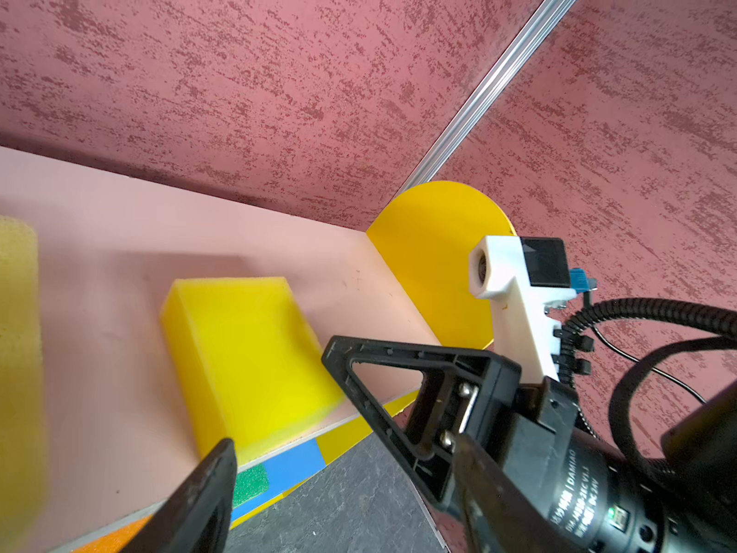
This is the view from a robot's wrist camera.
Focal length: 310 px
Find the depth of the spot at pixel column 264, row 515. 49.8 cm
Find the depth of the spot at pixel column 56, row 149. 31.8 cm
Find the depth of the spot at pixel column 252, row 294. 17.6 cm
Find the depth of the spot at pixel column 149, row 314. 16.0 cm
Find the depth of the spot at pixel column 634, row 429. 55.9 cm
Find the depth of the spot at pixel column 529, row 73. 65.0 cm
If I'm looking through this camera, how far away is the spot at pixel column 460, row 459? 9.0 cm
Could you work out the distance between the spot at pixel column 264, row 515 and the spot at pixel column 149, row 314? 48.6 cm
